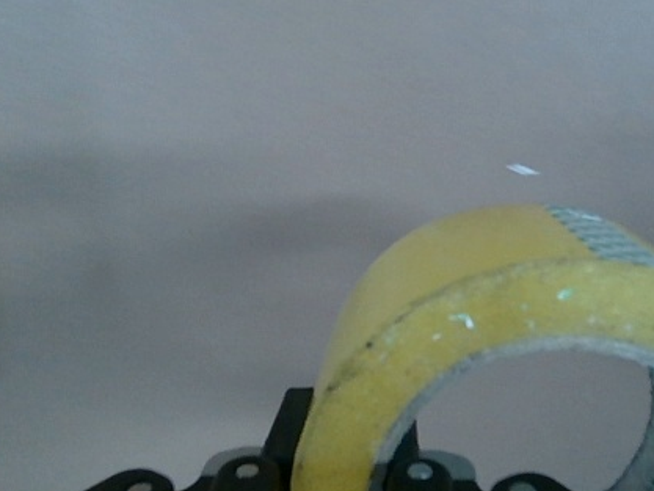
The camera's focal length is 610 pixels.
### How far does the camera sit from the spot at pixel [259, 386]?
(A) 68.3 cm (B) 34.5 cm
B

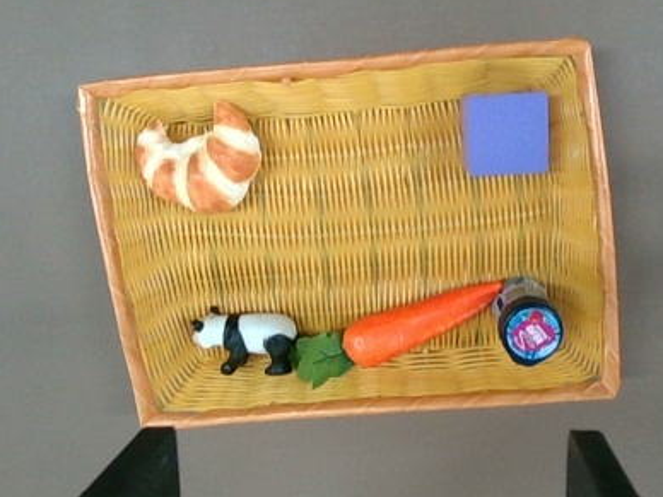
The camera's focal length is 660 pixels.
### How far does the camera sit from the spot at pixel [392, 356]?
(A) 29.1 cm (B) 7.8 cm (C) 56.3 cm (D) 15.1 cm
C

